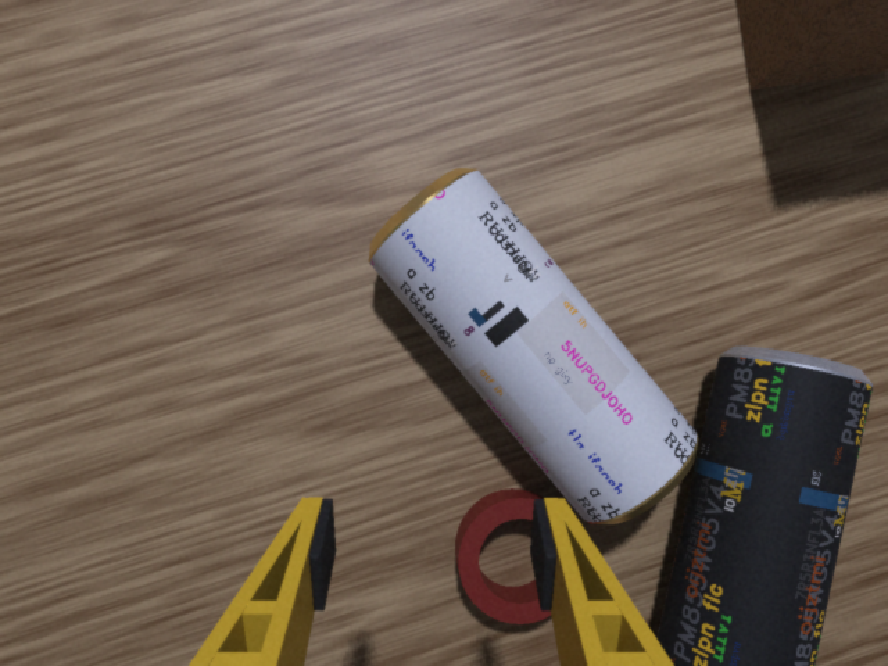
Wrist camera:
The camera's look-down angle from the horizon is 86°.
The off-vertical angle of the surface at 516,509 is 90°.
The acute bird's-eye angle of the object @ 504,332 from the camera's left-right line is 50°.
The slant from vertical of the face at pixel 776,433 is 58°.
